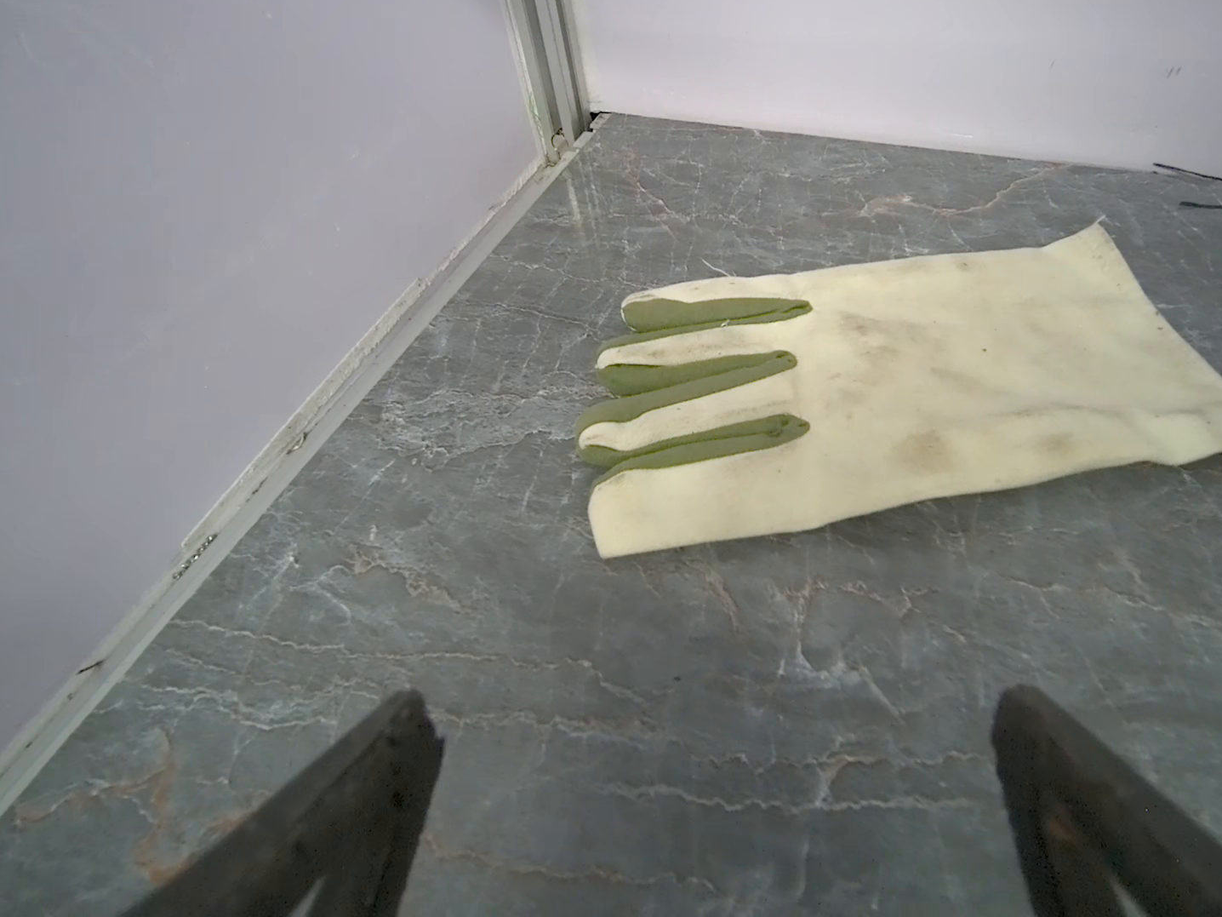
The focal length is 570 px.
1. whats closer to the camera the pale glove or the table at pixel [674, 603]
The table.
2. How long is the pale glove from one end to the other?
Around 10.4 inches.
